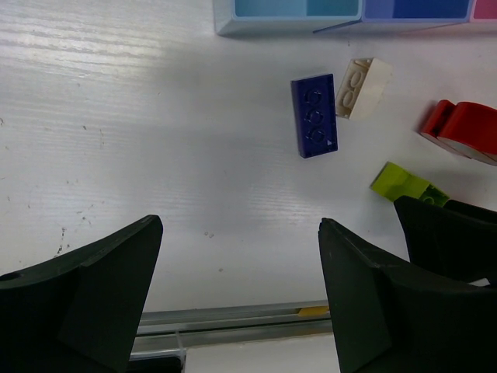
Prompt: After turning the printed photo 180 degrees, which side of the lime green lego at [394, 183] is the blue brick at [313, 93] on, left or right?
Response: right

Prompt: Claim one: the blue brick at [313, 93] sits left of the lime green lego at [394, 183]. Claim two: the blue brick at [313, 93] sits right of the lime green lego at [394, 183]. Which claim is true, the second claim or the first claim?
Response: the first claim

